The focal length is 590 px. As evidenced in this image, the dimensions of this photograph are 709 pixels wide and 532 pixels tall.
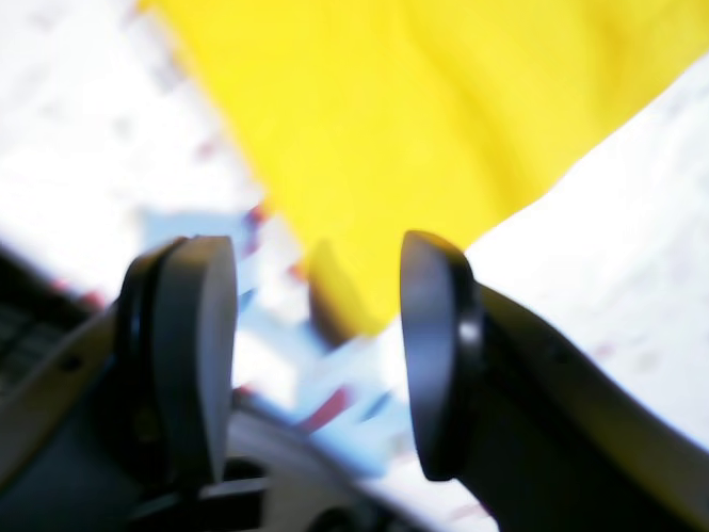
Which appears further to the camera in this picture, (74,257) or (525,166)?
(525,166)

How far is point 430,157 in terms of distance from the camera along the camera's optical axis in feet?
0.753

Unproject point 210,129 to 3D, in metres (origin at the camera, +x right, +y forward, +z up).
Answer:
(-0.049, 0.196, 0.046)

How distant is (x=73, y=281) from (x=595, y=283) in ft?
0.686

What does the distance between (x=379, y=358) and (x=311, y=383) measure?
27 mm

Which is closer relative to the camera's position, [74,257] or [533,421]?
[533,421]

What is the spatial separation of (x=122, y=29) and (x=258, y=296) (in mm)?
98

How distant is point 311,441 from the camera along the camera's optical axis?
8.49 inches

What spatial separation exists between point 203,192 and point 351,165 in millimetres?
55

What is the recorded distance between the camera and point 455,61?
0.768 feet

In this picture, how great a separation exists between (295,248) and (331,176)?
30 mm

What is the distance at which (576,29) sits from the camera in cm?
25.5

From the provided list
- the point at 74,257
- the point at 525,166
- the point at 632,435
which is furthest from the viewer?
the point at 525,166

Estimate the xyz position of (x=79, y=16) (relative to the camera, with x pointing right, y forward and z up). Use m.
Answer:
(-0.086, 0.179, 0.078)

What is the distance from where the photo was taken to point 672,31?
10.80 inches

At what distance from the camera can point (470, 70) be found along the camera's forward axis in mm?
236

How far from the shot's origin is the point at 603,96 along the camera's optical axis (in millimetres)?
261

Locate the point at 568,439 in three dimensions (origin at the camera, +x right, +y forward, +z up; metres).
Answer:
(0.024, 0.068, -0.020)

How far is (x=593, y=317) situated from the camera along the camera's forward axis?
0.260 metres

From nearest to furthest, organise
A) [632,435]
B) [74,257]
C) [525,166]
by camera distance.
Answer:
[632,435], [74,257], [525,166]

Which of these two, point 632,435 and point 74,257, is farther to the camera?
point 74,257

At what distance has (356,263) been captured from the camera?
217 millimetres

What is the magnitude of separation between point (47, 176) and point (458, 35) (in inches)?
6.30
